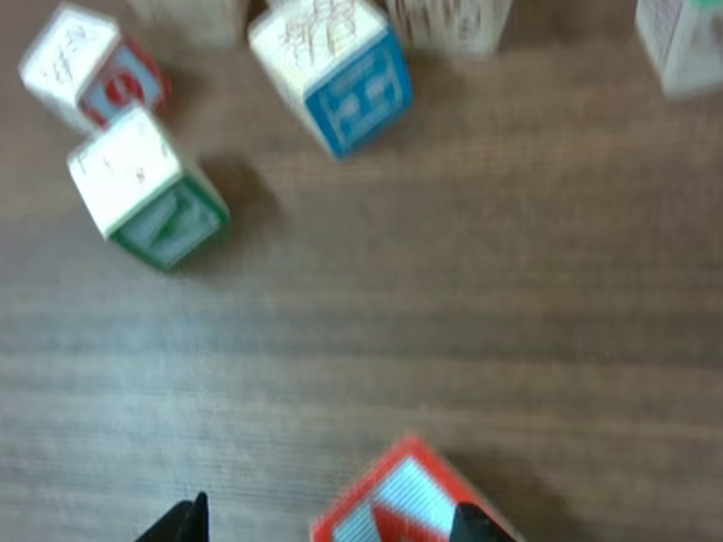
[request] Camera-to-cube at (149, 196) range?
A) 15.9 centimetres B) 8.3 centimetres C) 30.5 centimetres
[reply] A
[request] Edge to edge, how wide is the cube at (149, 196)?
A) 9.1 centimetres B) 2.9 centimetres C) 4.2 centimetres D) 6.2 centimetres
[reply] C
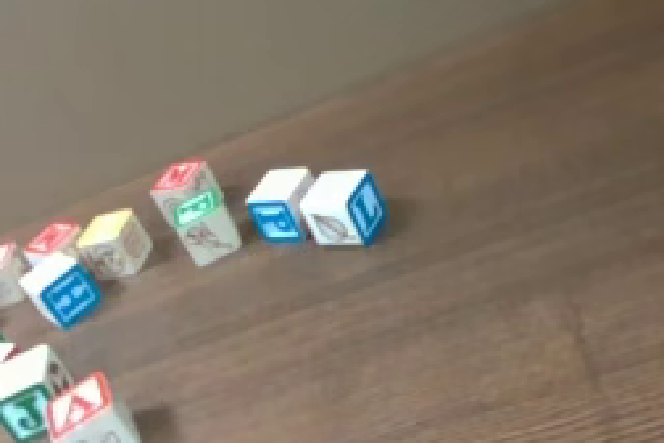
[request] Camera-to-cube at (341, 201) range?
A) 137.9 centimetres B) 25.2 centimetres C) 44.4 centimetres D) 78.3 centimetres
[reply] C
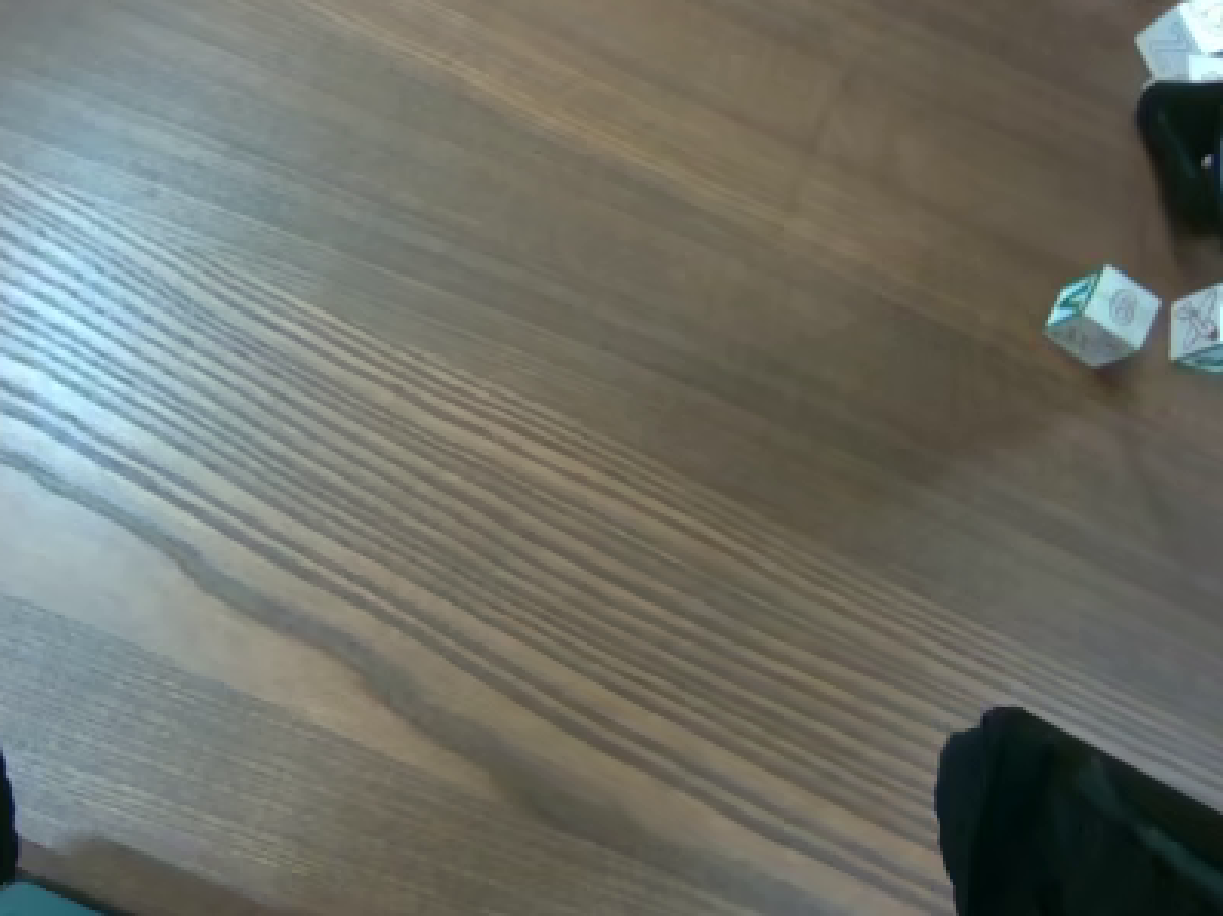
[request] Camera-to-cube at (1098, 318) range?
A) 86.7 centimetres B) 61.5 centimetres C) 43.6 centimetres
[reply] C
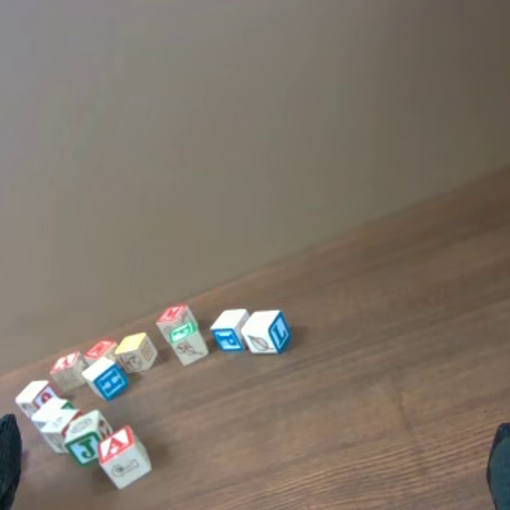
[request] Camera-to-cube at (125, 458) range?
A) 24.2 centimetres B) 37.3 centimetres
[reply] B
